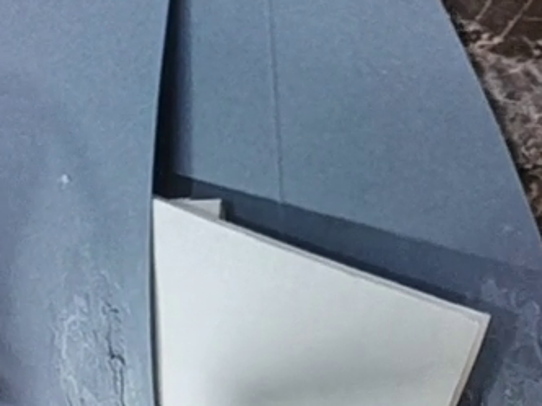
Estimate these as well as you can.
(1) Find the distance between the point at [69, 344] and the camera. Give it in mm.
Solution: 125 mm
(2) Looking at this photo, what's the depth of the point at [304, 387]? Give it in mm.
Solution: 96 mm
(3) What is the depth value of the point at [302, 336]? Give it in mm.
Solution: 95 mm
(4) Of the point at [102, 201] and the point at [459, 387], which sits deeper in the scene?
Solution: The point at [102, 201]
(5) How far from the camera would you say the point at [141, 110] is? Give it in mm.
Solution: 108 mm
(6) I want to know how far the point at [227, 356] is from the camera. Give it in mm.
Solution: 103 mm
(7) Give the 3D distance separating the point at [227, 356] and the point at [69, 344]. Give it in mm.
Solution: 46 mm
